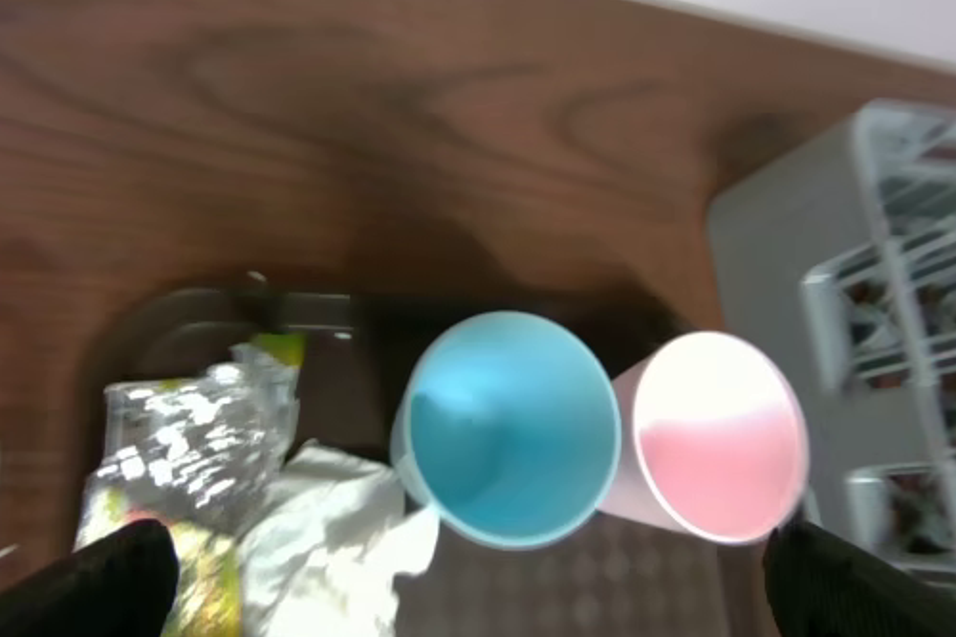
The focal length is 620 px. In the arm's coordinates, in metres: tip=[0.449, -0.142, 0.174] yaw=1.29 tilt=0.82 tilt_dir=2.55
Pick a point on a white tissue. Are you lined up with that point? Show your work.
White tissue: pixel (333, 542)
Where the gripper would land if it went straight down: (340, 544)
Error right in the image: about -0.002 m
Error up in the image: about 0.000 m
Image right, in the arm's axes = (cos(yaw), sin(yaw)) = (cos(1.29), sin(1.29)) = (0.277, 0.961)
Image up, in the arm's axes = (-sin(yaw), cos(yaw)) = (-0.961, 0.277)
Move = error right * image right + error up * image up = -0.002 * (0.277, 0.961) + 0.000 * (-0.961, 0.277) = (-0.001, -0.002) m
New position = tip + move = (0.449, -0.142) + (-0.001, -0.002) = (0.448, -0.144) m
Length of the move = sqrt((-0.001)^2 + (-0.002)^2) = 0.002 m
Lined up (within 0.02 m)? 0.002 < 0.02, so yes
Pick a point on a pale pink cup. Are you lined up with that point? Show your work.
Pale pink cup: pixel (712, 469)
Where the gripper would land if it went straight down: (340, 544)
Error right in the image: about 0.146 m
Error up in the image: about 0.031 m
Image right, in the arm's axes = (cos(yaw), sin(yaw)) = (cos(1.29), sin(1.29)) = (0.277, 0.961)
Image up, in the arm's axes = (-sin(yaw), cos(yaw)) = (-0.961, 0.277)
Move = error right * image right + error up * image up = 0.146 * (0.277, 0.961) + 0.031 * (-0.961, 0.277) = (0.011, 0.149) m
New position = tip + move = (0.449, -0.142) + (0.011, 0.149) = (0.460, 0.007) m
Length of the move = sqrt(0.011^2 + 0.149^2) = 0.149 m
Lined up (within 0.02 m)? 0.149 >= 0.02, so no
